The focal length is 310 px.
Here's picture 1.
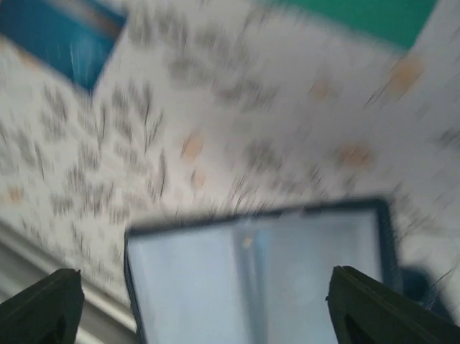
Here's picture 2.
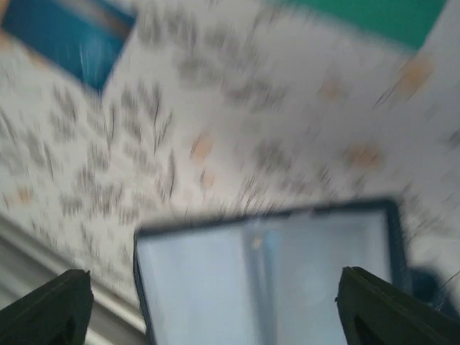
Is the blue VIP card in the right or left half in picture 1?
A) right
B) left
B
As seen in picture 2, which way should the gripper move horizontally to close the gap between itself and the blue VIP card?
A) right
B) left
B
